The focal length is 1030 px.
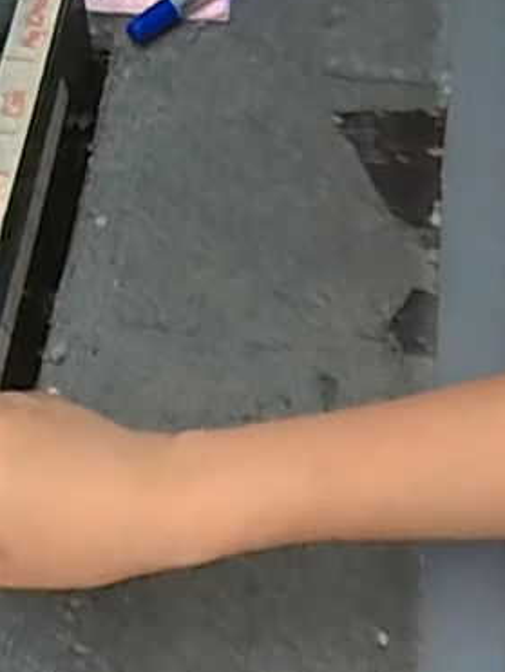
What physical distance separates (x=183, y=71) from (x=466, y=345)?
0.814 ft

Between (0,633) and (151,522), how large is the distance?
148 mm

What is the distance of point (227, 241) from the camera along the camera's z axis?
1.939 ft

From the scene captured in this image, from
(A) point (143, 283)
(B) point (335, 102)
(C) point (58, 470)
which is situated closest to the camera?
(C) point (58, 470)

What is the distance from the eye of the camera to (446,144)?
625mm

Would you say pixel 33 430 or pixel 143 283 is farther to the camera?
pixel 143 283

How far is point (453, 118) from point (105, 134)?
0.21 meters

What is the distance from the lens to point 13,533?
0.38 meters

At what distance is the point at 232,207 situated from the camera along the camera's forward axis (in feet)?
1.98

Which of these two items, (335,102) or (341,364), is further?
(335,102)

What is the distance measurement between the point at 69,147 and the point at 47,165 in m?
0.07

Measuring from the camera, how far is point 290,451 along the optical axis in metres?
0.40

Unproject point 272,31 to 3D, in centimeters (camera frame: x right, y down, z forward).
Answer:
(1.3, -19.8, 66.0)

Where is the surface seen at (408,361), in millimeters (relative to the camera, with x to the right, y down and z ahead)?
(84, 13, 562)

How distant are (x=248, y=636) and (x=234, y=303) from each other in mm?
178

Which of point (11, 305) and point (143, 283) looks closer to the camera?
point (11, 305)

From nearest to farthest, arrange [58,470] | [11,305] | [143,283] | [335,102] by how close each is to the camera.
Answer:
[58,470] < [11,305] < [143,283] < [335,102]

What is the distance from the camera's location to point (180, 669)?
485 millimetres

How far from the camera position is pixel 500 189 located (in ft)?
1.99

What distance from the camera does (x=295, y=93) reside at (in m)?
0.64

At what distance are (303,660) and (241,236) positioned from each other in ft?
0.77

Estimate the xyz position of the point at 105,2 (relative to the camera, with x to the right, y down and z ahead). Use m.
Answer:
(-0.098, -0.222, 0.668)

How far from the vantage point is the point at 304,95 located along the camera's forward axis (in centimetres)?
63.7
